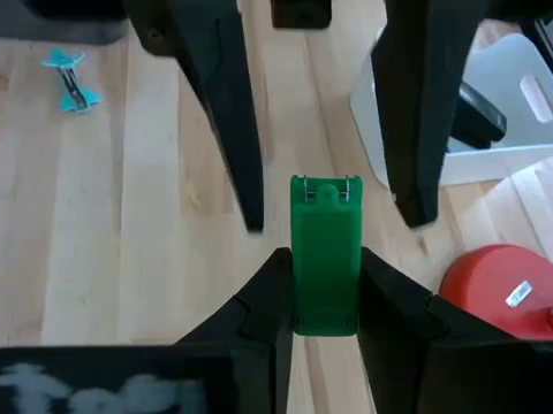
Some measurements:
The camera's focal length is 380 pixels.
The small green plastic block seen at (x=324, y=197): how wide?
Approximately 1.6 centimetres

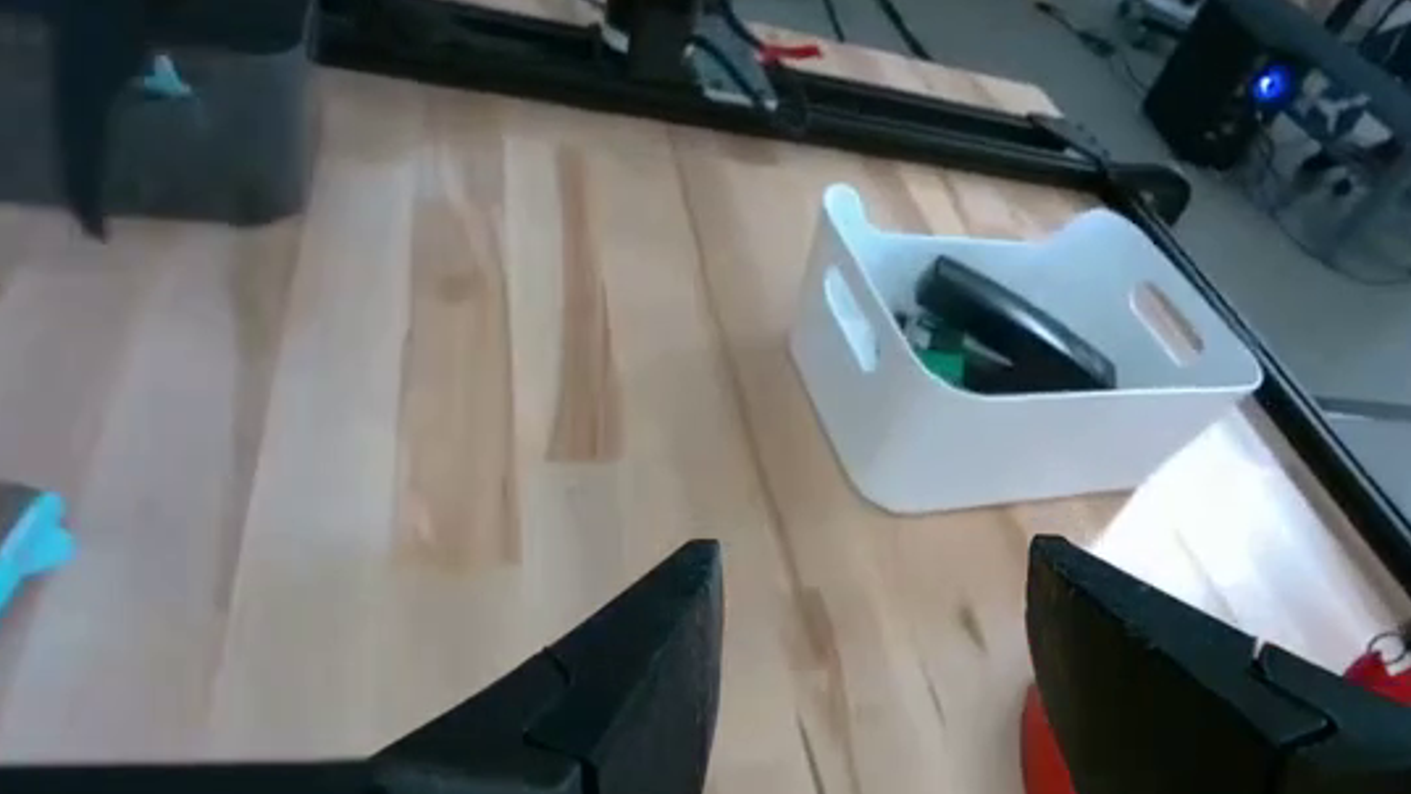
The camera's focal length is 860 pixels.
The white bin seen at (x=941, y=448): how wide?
Approximately 21.6 centimetres

